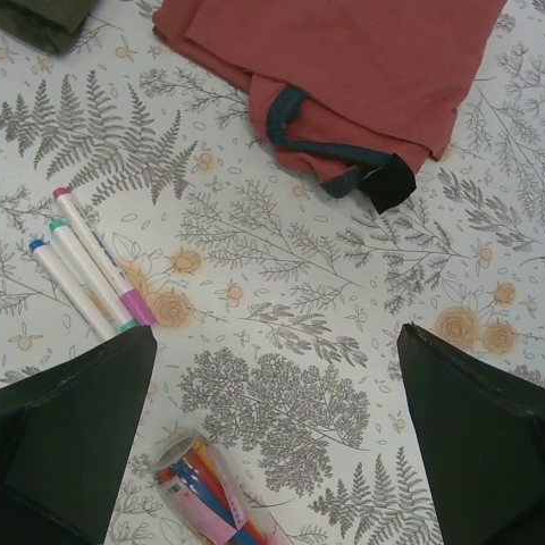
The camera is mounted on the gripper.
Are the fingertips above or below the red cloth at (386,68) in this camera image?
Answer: Below.
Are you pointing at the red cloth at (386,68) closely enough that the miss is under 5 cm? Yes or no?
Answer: No.
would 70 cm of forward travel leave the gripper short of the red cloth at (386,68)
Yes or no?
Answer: No.
